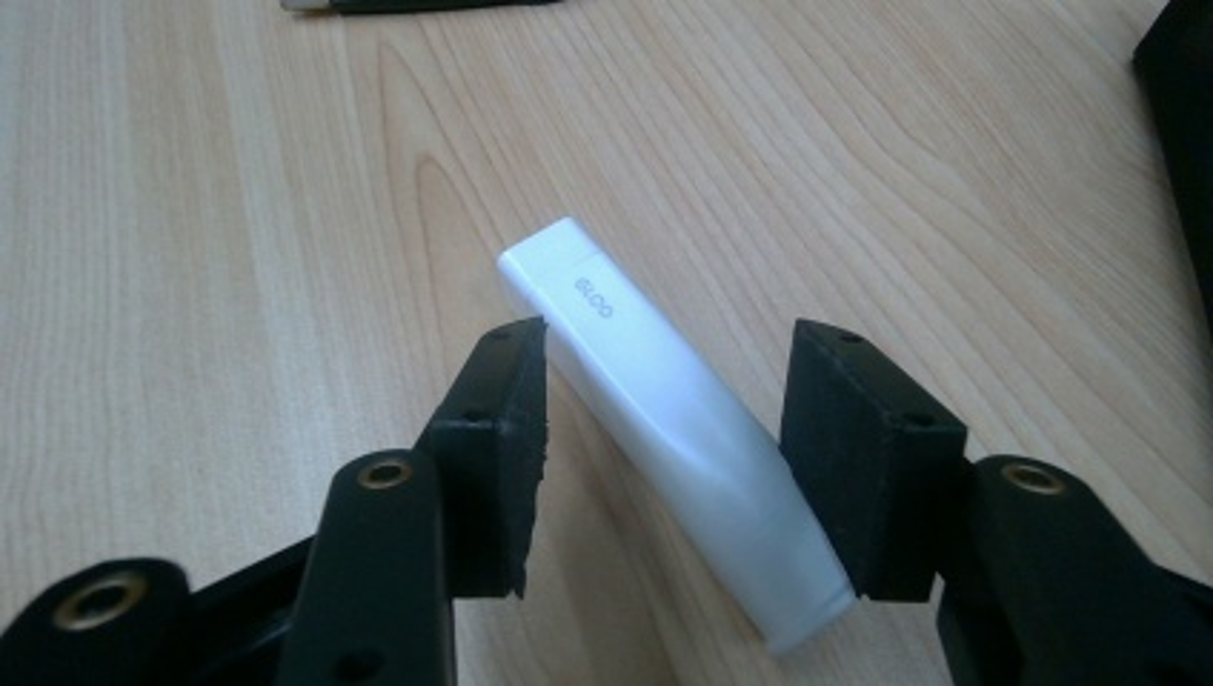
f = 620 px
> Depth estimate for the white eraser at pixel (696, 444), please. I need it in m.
It's about 0.108 meters away.
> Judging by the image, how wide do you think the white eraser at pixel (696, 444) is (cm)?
Maybe 2.2 centimeters.
